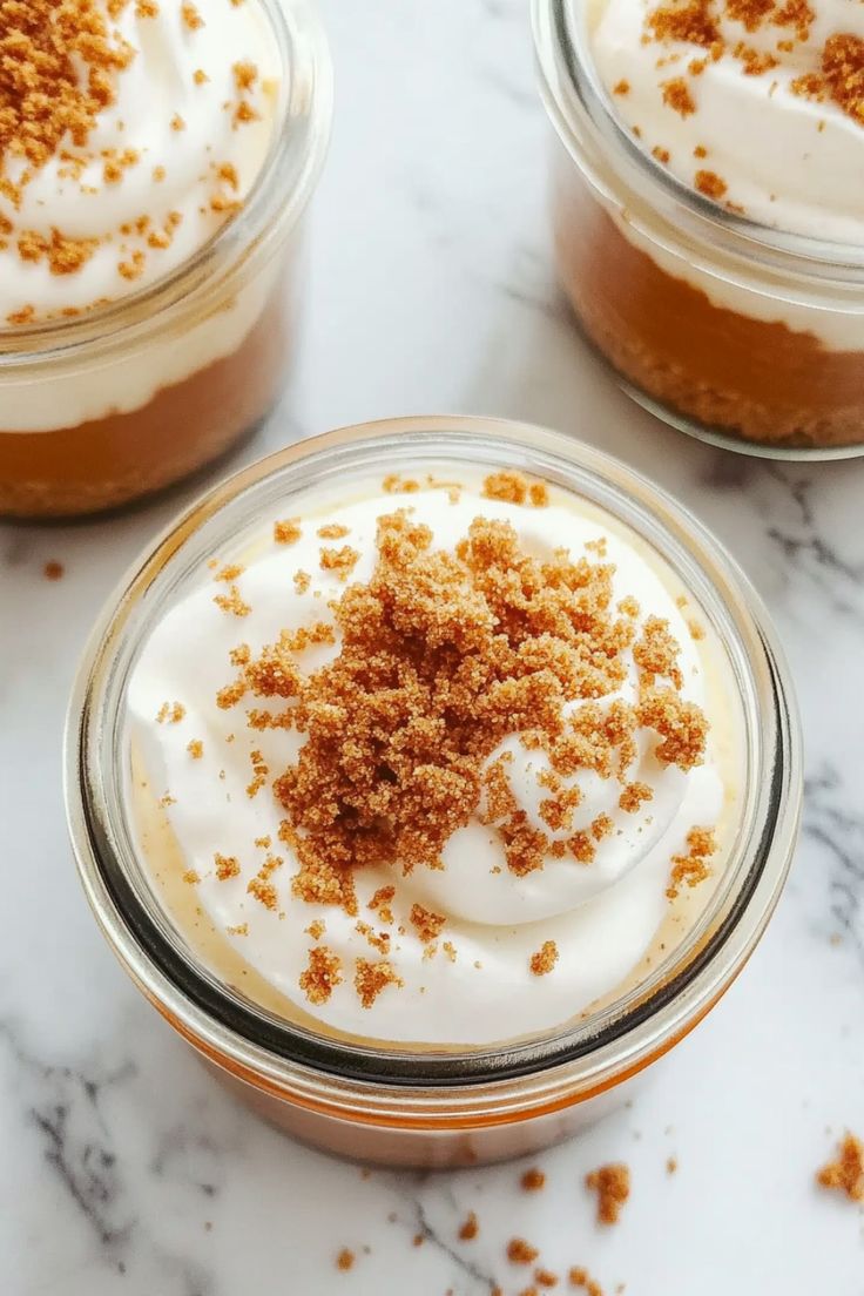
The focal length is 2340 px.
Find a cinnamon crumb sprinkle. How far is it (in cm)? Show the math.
Pixel: (453, 701)
Edge pixels: (275, 783), (660, 623)
Size in pixels = √((660 - 275)² + (783 - 623)²) = 417 px
True size ≈ 5.0 cm
Depth = focal length × true size / size in pixels = 2340 × 5.0 / 417 = 28.1 cm
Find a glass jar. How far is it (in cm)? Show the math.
Pixel: (398, 1075)
Edge pixels: (424, 1163), (439, 418)
Size in pixels = √((439 - 424)² + (1163 - 418)²) = 745 px
True size ≈ 9.4 cm
Depth = focal length × true size / size in pixels = 2340 × 9.4 / 745 = 29.5 cm
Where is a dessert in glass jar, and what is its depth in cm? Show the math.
Pixel: (436, 785)
Edge pixels: (378, 1159), (487, 423)
Size in pixels = √((487 - 378)² + (1159 - 423)²) = 744 px
True size ≈ 9.1 cm
Depth = focal length × true size / size in pixels = 2340 × 9.1 / 744 = 28.6 cm
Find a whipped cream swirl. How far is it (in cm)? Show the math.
Pixel: (476, 862)
Edge pixels: (154, 634), (647, 950)
Size in pixels = √((647 - 154)² + (950 - 634)²) = 586 px
True size ≈ 7.1 cm
Depth = focal length × true size / size in pixels = 2340 × 7.1 / 586 = 28.4 cm
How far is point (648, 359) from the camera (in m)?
0.343
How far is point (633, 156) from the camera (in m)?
0.313
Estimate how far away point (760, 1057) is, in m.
0.330
